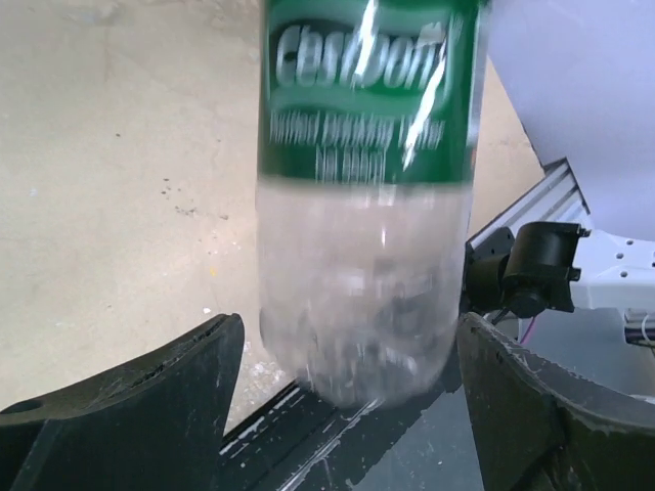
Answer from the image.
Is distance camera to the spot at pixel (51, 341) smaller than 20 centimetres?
nope
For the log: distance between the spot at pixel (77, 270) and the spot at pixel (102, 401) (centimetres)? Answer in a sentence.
The distance from the spot at pixel (77, 270) to the spot at pixel (102, 401) is 30.9 centimetres.
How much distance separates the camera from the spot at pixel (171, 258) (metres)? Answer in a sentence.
From where the picture was taken, the spot at pixel (171, 258) is about 0.381 metres away.
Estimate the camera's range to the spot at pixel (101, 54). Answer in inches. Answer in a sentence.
Seen from the camera, the spot at pixel (101, 54) lies at a depth of 15.1 inches.
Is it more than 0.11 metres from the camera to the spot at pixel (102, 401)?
nope
